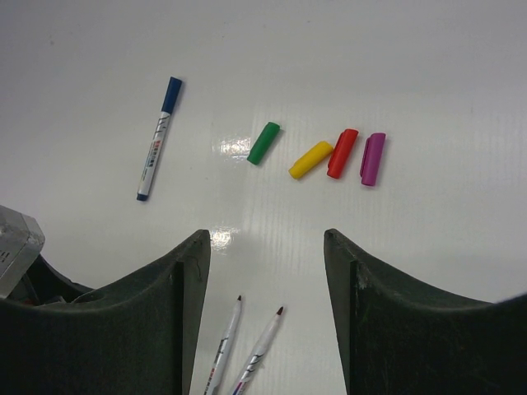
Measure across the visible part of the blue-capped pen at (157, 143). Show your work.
Real size ≈ 13.7 cm
Opposite edges: (141, 200), (176, 79)
Size in pixels = √((176 − 141)² + (200 − 79)²) = 126 px
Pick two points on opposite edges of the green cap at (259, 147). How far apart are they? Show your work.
Real size ≈ 4.2 cm
Opposite edges: (251, 162), (275, 123)
Size in pixels = √((275 − 251)² + (162 − 123)²) = 46 px
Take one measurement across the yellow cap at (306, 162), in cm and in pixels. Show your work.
Real size ≈ 4.1 cm
Opposite edges: (291, 175), (329, 144)
Size in pixels = √((329 − 291)² + (175 − 144)²) = 49 px
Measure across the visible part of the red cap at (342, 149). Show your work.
Real size ≈ 4.1 cm
Opposite edges: (331, 176), (351, 129)
Size in pixels = √((351 − 331)² + (176 − 129)²) = 51 px
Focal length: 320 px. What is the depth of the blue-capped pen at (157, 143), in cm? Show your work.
Depth = focal length × real size / size in pixels = 320 × 13.7 / 126 = 34.8 cm
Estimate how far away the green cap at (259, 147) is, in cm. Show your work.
Depth = focal length × real size / size in pixels = 320 × 4.2 / 46 = 29.2 cm
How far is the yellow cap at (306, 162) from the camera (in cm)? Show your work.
Depth = focal length × real size / size in pixels = 320 × 4.1 / 49 = 26.8 cm
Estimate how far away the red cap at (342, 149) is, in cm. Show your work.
Depth = focal length × real size / size in pixels = 320 × 4.1 / 51 = 25.7 cm
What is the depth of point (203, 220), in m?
0.317
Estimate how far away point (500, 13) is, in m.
0.239
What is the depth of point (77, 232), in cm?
38.9
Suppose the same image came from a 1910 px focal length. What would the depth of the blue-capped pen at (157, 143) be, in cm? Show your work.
Depth = focal length × real size / size in pixels = 1910 × 13.7 / 126 = 207.7 cm
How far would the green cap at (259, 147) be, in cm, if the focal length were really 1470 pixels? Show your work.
Depth = focal length × real size / size in pixels = 1470 × 4.2 / 46 = 134.2 cm
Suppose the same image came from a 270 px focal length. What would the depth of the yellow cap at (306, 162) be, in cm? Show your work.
Depth = focal length × real size / size in pixels = 270 × 4.1 / 49 = 22.6 cm
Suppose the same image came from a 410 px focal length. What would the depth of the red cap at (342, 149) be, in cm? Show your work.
Depth = focal length × real size / size in pixels = 410 × 4.1 / 51 = 33.0 cm
